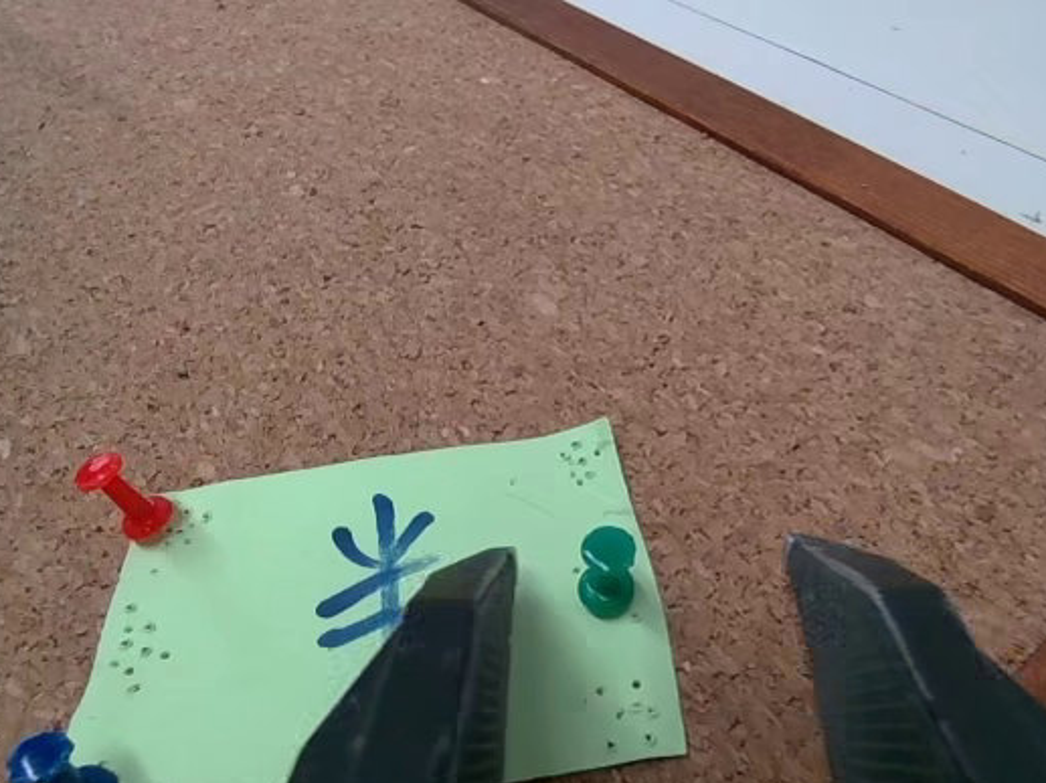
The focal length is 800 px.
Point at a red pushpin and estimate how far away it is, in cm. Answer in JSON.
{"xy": [128, 496], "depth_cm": 11.2}
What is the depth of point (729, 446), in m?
0.12
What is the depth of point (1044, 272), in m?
0.14
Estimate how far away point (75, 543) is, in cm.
11.8
